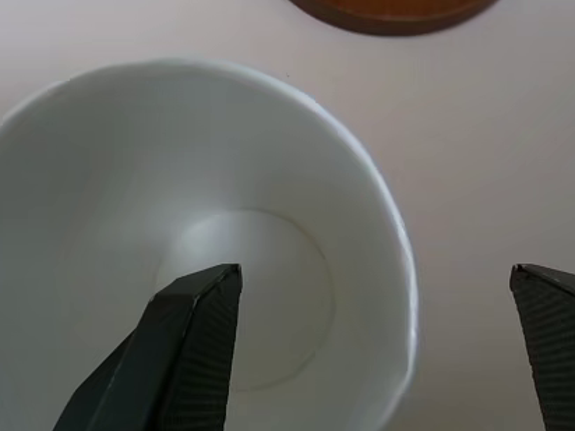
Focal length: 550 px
**Question:** From the camera's point of view, is point (109,417) more than 10 cm away?
**Answer:** No.

**Question:** Which of the two, point (205,250) or point (187,307), is further from the camera?
**Answer:** Point (205,250).

**Question:** What's the distance to point (226,190) from the camera position?
**Answer:** 14.6 cm.

**Question:** In this picture, how far from the camera is point (236,228)?
**Answer:** 15.8 cm.

**Question:** From the camera, how far is point (529,324)?
**Answer:** 9.4 cm.

**Question:** the depth at point (553,381)?
**Answer:** 8.3 cm.

